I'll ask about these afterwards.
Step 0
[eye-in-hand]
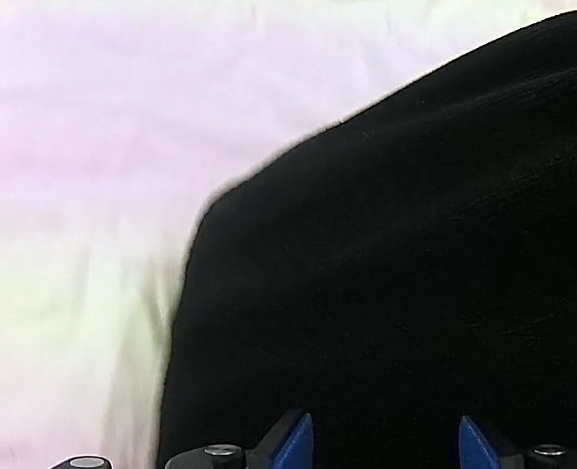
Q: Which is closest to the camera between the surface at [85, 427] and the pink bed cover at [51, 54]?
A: the surface at [85, 427]
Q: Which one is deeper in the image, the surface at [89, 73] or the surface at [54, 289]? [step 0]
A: the surface at [89, 73]
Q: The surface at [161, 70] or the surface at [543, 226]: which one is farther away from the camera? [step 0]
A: the surface at [161, 70]
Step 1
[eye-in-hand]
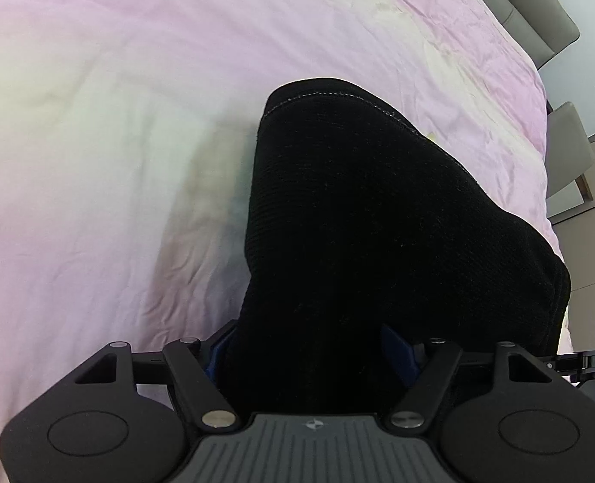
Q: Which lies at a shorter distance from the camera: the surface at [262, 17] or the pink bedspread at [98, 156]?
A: the pink bedspread at [98, 156]
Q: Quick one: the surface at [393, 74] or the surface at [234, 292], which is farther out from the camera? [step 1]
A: the surface at [393, 74]
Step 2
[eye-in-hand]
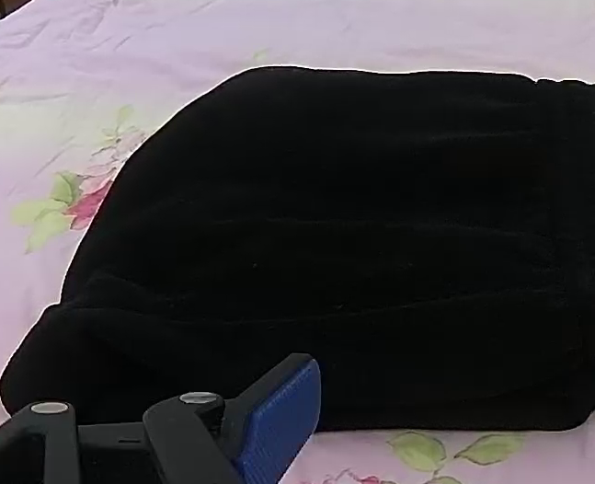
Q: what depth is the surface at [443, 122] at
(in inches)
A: 16.2 inches
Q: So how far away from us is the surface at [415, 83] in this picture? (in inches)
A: 17.6 inches
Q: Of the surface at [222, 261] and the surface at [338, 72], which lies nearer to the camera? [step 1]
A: the surface at [222, 261]
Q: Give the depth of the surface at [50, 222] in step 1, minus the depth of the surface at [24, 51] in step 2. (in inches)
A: -26.9 inches
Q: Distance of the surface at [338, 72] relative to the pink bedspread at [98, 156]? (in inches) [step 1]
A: 9.1 inches
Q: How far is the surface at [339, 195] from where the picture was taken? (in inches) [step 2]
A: 15.8 inches
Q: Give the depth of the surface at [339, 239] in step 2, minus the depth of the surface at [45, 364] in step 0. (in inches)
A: 3.5 inches
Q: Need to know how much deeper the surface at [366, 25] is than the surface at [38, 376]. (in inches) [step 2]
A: 14.0 inches
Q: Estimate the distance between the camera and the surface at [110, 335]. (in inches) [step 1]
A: 5.0 inches
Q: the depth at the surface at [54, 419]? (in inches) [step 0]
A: 10.4 inches
